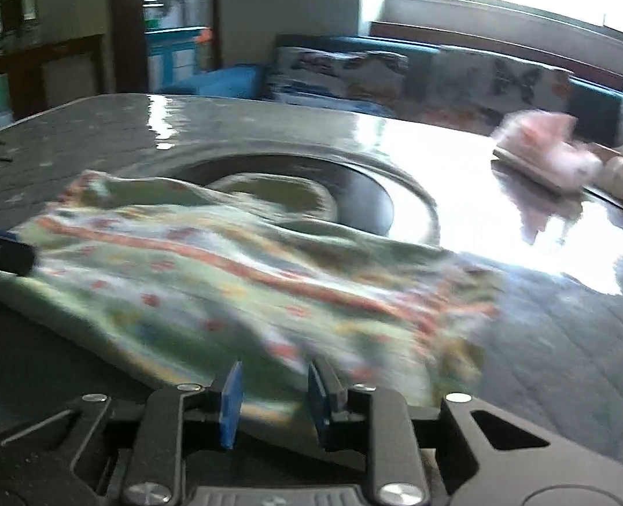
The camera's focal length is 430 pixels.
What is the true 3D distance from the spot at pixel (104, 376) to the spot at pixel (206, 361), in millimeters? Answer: 54 mm.
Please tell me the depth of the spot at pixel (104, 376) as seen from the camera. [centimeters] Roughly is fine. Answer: 18 cm.
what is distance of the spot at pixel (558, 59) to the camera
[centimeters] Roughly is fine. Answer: 183 cm.
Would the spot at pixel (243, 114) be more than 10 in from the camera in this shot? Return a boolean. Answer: True
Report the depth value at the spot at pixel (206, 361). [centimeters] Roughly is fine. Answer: 17 cm.
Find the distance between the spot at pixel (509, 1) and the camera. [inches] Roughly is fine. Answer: 83 in.
